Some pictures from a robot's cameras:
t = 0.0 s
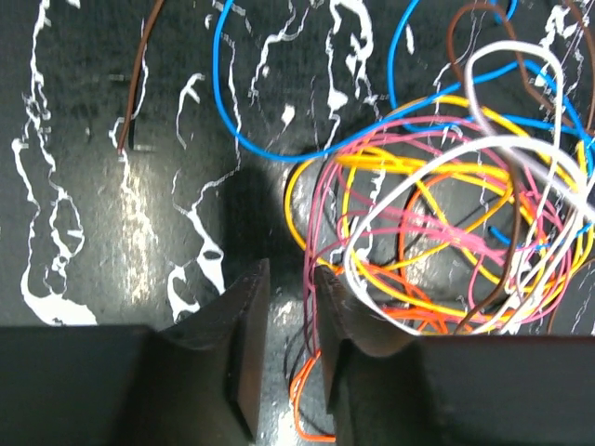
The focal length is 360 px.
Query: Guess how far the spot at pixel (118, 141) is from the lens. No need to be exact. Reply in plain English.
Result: Depth: 14 cm.
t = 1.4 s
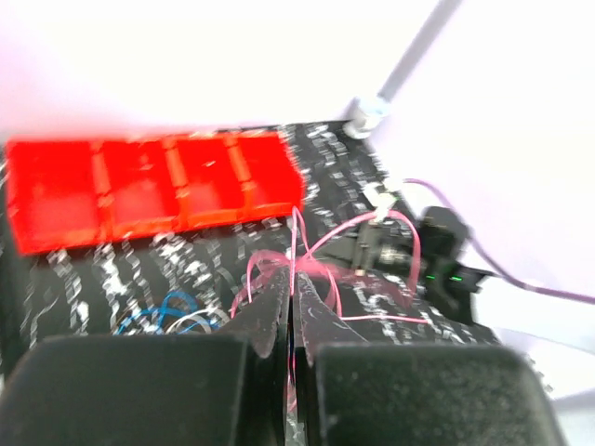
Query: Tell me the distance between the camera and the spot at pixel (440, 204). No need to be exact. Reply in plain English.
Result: Somewhere near 92 cm.
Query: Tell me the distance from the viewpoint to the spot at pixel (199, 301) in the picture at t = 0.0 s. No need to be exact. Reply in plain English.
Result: Roughly 16 cm.
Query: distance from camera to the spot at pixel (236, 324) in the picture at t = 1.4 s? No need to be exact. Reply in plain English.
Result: The spot at pixel (236, 324) in the picture at t = 1.4 s sits about 8 cm away.
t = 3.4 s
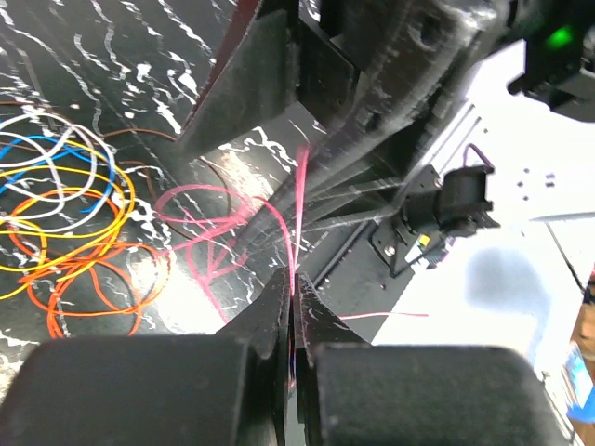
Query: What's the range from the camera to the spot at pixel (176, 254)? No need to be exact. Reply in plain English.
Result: Maybe 39 cm.
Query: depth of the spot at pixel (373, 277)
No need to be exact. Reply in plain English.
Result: About 53 cm.
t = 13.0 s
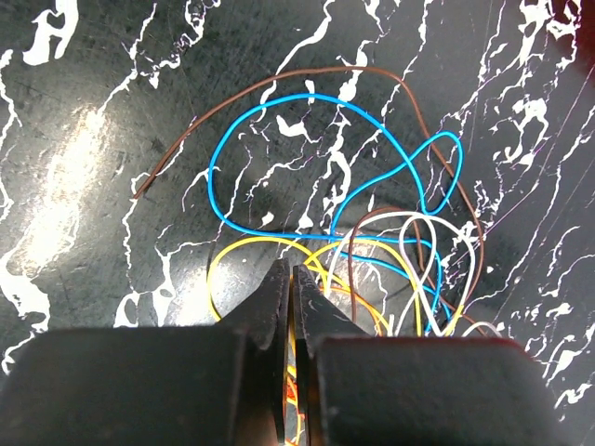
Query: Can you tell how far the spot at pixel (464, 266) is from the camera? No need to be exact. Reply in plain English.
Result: Looks like 23 cm.
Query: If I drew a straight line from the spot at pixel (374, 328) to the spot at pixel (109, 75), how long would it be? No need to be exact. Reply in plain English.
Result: approx 15 cm
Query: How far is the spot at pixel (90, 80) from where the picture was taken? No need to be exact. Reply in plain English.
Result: Roughly 16 cm.
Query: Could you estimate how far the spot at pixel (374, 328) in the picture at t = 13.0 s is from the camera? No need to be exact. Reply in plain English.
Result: I'd say 8 cm.
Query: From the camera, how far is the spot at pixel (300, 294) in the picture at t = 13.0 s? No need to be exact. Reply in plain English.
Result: 11 cm or so.
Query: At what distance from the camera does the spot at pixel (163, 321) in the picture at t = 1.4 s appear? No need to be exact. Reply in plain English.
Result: I'd estimate 58 cm.
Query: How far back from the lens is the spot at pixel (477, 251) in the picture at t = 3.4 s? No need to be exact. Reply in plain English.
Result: About 68 cm.
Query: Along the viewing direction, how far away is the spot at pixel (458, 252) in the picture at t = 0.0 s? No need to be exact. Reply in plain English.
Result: Estimated at 17 cm.
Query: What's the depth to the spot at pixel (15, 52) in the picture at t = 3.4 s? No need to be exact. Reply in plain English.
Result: The spot at pixel (15, 52) in the picture at t = 3.4 s sits about 33 cm away.
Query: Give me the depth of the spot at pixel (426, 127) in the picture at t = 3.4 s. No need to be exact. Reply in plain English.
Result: The camera is 13 cm from the spot at pixel (426, 127) in the picture at t = 3.4 s.
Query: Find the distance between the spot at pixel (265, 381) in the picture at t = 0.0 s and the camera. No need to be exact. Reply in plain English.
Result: Looks like 17 cm.
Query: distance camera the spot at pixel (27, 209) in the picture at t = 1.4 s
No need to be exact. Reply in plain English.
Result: Around 57 cm.
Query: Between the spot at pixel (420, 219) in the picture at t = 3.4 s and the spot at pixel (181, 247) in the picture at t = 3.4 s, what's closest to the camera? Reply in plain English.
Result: The closer one is the spot at pixel (181, 247) in the picture at t = 3.4 s.
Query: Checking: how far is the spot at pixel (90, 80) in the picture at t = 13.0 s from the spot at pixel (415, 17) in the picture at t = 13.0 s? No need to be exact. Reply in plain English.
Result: Looks like 16 cm.
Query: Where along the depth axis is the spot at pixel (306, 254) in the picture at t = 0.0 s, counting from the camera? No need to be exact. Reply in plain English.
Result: Its depth is about 16 cm.
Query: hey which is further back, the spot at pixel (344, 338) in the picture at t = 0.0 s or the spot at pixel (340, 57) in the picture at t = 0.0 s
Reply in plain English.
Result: It would be the spot at pixel (340, 57) in the picture at t = 0.0 s.
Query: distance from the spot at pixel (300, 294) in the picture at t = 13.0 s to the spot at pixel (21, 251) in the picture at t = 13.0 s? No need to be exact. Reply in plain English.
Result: About 14 cm apart.
